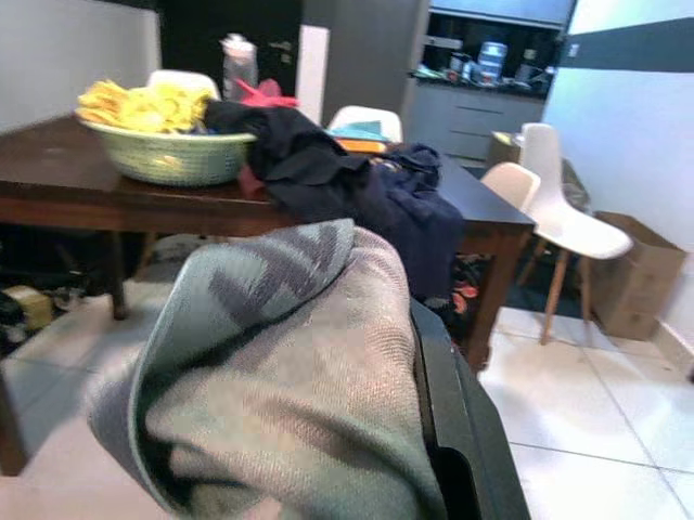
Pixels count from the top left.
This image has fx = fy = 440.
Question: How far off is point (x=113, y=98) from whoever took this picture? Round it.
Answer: I'd say 0.66 meters.

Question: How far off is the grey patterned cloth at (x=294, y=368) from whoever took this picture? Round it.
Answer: I'd say 0.07 meters.

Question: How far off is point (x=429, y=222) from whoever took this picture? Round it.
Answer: I'd say 0.65 meters.

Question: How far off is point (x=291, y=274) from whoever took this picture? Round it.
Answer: I'd say 0.08 meters.

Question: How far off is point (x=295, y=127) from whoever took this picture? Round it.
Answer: I'd say 0.69 meters.

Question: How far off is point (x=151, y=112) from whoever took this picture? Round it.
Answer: I'd say 0.70 meters.

